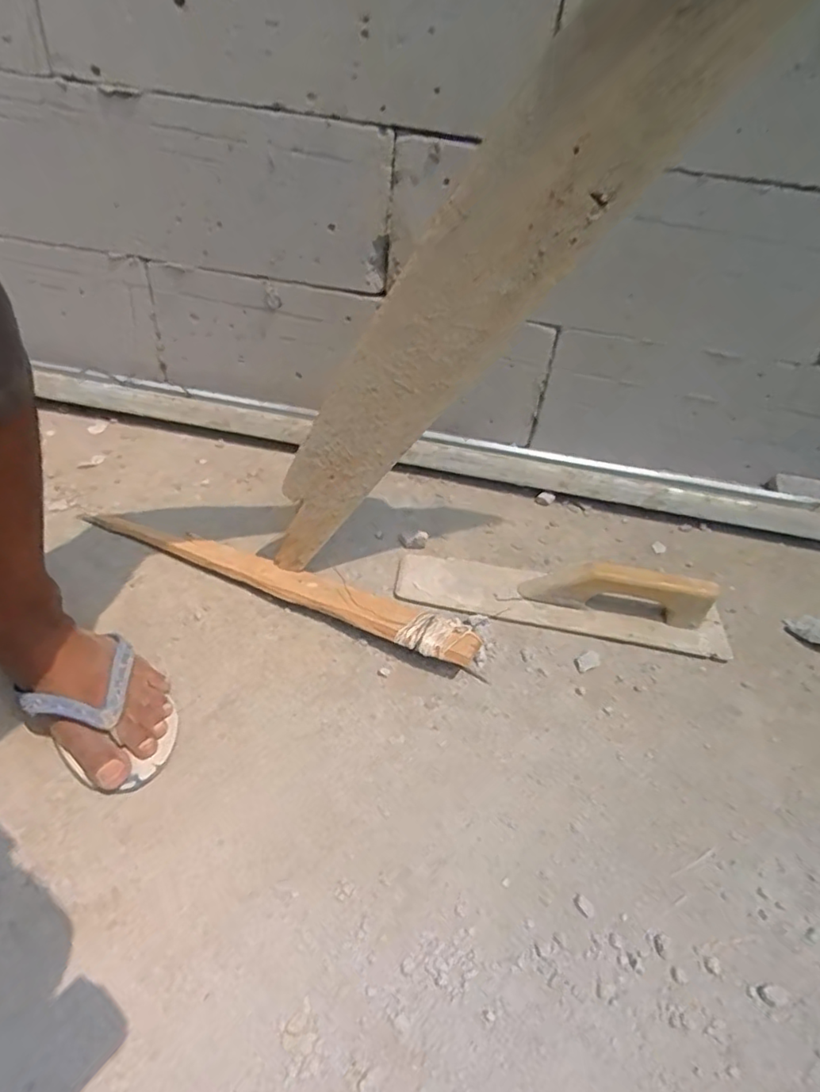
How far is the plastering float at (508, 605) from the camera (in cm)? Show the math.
Opposite edges: (396, 576), (725, 633)
True size: about 38.5 cm
Size in pixels = sqrt((725 - 396)^2 + (633 - 576)^2) = 334 px
Focal length: about 620 px
Distance from the camera = focal length * true size / size in pixels = 620 * 38.5 / 334 = 71.5 cm
